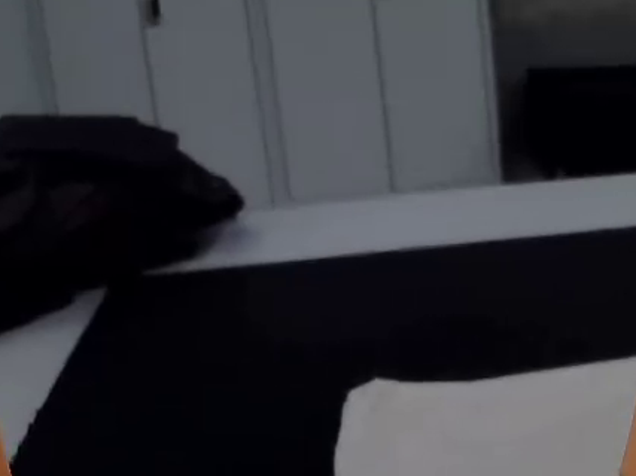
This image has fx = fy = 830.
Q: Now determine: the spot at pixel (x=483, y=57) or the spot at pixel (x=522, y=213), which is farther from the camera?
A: the spot at pixel (x=483, y=57)
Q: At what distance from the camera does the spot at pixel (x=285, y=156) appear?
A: roughly 3.55 metres
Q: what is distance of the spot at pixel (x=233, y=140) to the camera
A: roughly 3.54 metres
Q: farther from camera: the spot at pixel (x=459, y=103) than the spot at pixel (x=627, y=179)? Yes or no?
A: yes
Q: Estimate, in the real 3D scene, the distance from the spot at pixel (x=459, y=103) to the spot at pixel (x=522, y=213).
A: roughly 2.54 metres
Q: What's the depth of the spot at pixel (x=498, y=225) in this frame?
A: roughly 0.94 metres
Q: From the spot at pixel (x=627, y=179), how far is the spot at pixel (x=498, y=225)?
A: roughly 0.28 metres
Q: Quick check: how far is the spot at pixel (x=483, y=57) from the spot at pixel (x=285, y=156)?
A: roughly 0.96 metres
